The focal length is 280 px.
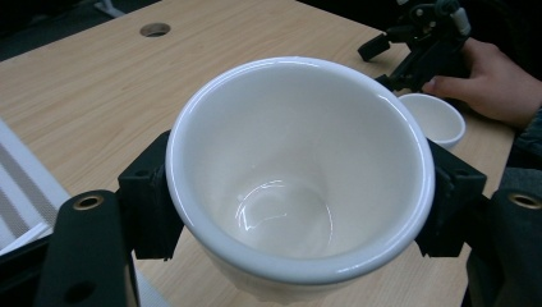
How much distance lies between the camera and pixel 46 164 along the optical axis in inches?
11.07

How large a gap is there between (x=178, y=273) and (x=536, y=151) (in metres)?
0.393

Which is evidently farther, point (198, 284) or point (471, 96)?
point (471, 96)

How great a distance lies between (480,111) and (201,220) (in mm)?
370

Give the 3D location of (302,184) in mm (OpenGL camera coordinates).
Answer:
(15, -14, -124)

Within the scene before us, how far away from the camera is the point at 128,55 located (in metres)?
0.411

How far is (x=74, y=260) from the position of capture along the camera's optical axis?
0.054 meters

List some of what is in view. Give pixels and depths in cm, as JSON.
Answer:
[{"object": "cup", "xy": [301, 173], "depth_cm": 12.2}]

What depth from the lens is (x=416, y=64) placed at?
0.298 metres

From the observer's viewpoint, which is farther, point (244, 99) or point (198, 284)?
point (198, 284)

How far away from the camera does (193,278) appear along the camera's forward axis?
216mm

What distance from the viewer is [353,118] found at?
0.099 meters

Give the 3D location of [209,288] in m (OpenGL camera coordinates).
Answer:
(-0.046, -0.104, -0.211)

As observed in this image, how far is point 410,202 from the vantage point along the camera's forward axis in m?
0.074

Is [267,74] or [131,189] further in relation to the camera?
[267,74]

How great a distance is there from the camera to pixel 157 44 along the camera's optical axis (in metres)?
0.433

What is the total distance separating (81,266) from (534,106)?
40.9 centimetres

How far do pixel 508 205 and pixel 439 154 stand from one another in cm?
2.3
